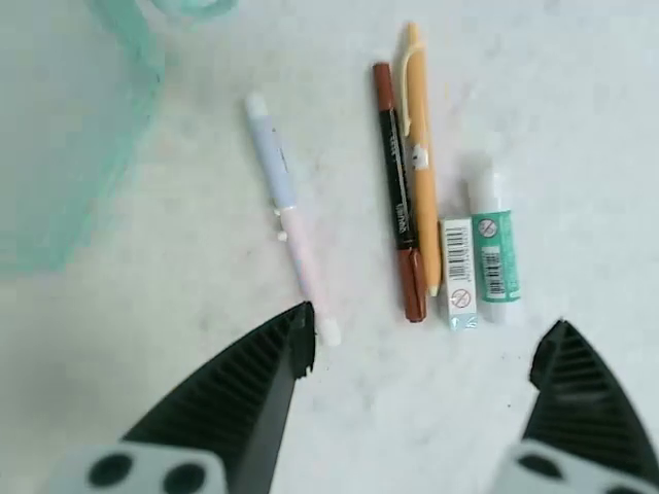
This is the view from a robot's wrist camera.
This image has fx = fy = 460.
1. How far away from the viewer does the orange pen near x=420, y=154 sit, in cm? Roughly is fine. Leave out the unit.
25
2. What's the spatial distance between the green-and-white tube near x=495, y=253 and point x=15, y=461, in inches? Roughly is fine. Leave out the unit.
11
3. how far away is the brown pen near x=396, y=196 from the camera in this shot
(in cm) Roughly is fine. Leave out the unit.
25
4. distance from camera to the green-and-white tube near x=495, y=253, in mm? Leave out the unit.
248
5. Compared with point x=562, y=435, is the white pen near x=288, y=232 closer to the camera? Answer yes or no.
no
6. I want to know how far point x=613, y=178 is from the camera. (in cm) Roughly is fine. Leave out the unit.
26
